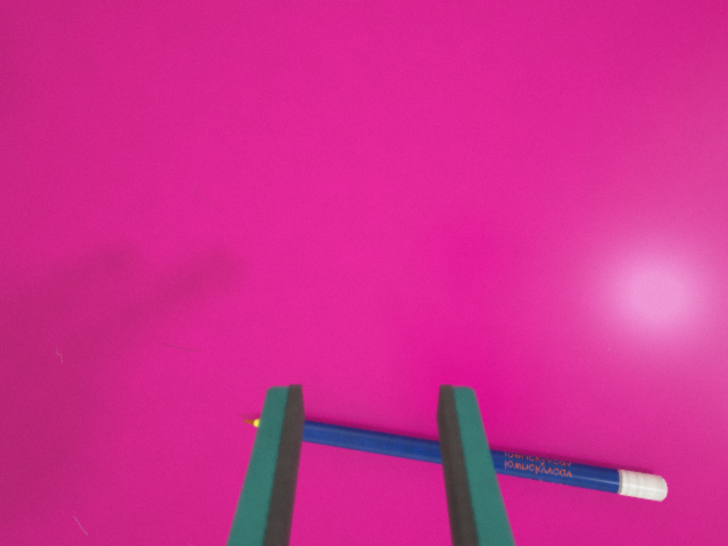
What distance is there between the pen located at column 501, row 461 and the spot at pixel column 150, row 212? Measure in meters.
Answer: around 0.151m
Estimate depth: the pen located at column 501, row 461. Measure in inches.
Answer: around 6.8in
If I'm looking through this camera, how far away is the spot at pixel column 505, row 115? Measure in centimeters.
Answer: around 17.6cm
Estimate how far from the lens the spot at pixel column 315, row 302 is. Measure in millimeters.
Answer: around 191mm
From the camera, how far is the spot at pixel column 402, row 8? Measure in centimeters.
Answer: around 18.2cm
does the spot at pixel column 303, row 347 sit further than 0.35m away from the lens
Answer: no
